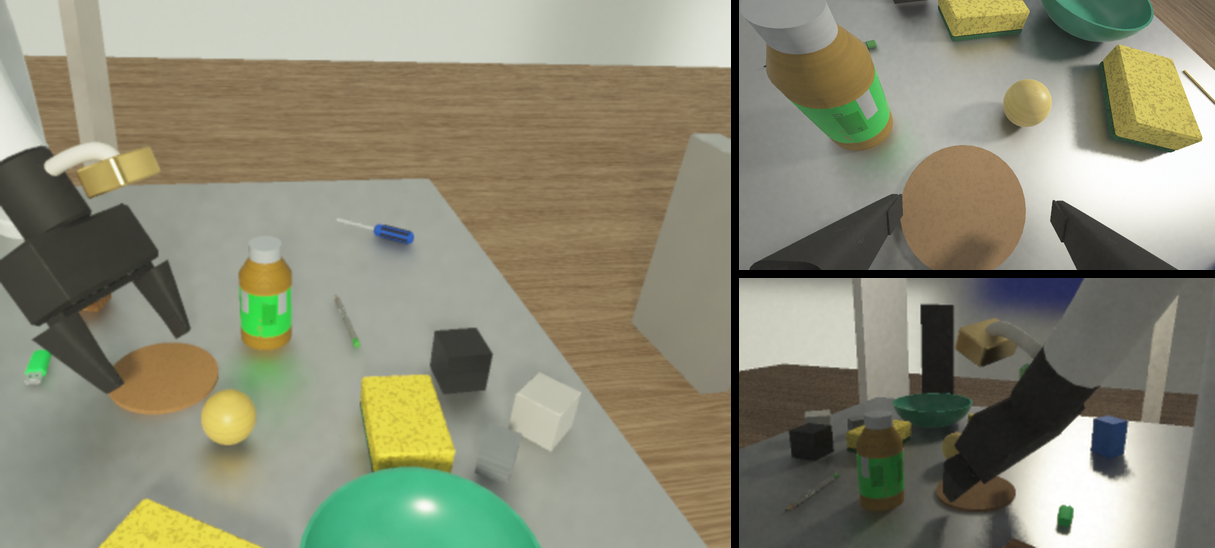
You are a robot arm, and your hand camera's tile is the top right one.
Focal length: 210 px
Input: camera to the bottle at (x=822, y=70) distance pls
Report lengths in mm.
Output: Looks like 101 millimeters.
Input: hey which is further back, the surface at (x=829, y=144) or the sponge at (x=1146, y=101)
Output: The sponge at (x=1146, y=101), by depth.
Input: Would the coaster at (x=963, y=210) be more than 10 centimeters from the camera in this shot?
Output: Yes.
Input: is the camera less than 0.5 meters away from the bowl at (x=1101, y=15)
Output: Yes.
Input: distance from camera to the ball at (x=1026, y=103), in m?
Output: The ball at (x=1026, y=103) sits about 0.170 meters away.
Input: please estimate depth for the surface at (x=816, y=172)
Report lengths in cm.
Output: Close to 15.6 centimeters.
